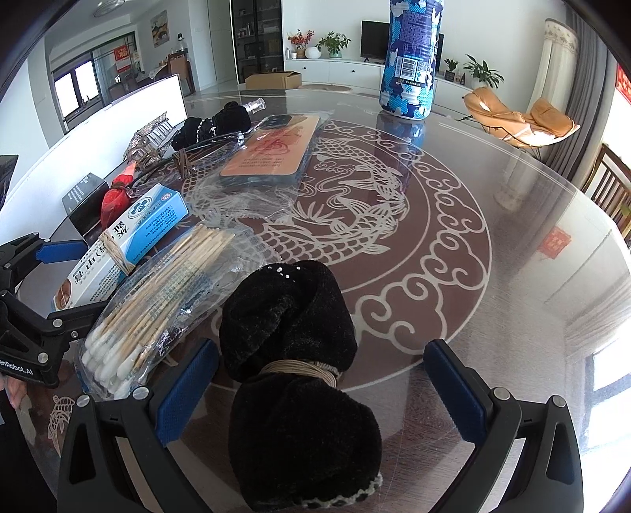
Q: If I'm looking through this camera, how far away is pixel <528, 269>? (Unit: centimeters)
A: 14.4 centimeters
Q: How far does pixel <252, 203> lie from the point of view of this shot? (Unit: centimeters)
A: 18.1 centimeters
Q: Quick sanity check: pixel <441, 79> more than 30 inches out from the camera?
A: yes
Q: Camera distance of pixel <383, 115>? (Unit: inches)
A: 12.6 inches
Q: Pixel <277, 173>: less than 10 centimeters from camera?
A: no
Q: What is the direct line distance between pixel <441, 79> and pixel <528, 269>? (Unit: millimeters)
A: 2587 millimeters
